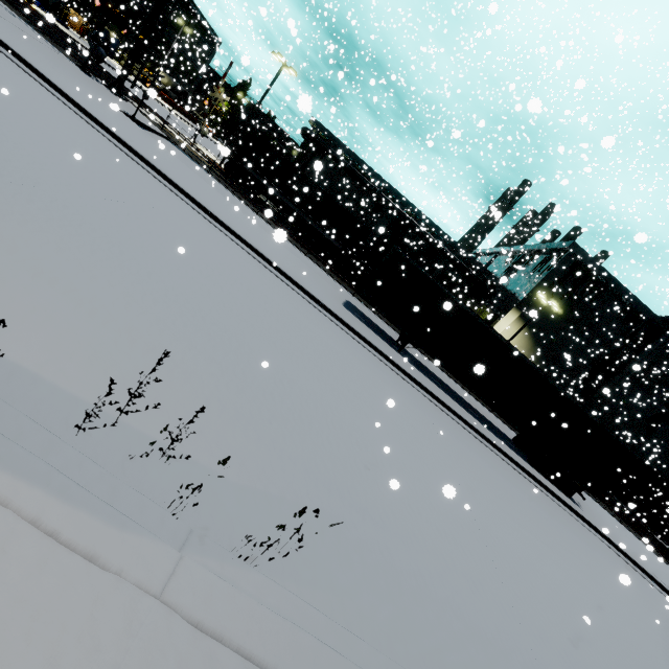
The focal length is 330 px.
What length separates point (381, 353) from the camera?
45.5 feet

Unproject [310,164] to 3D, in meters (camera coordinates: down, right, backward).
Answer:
(-21.65, -3.00, -42.62)

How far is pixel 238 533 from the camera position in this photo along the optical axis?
3.32 m

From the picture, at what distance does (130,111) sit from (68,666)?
82.5 feet

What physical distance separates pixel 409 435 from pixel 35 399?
7.82 metres

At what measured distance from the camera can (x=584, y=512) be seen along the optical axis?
1625 cm

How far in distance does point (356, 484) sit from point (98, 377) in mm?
3955

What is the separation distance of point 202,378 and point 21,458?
2.57m

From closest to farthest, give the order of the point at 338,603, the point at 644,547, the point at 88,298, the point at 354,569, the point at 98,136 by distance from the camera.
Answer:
1. the point at 338,603
2. the point at 354,569
3. the point at 88,298
4. the point at 98,136
5. the point at 644,547

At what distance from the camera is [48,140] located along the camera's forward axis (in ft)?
26.7

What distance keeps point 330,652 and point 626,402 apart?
146 feet

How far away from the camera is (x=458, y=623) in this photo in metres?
4.46

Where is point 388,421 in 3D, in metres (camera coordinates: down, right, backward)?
(2.26, 1.40, -8.68)

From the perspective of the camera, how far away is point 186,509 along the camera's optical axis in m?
3.16

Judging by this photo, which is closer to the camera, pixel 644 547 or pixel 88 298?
pixel 88 298

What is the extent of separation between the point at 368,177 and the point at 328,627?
45.3 meters

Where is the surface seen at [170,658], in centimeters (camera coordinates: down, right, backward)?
(198, -100, -205)

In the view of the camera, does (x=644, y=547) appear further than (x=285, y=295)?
Yes

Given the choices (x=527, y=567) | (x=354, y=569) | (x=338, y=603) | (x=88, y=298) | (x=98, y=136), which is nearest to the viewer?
(x=338, y=603)

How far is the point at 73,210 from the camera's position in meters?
6.25

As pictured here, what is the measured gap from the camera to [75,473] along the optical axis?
2.69 metres

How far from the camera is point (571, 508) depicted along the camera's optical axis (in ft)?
50.0

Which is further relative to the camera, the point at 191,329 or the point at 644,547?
the point at 644,547
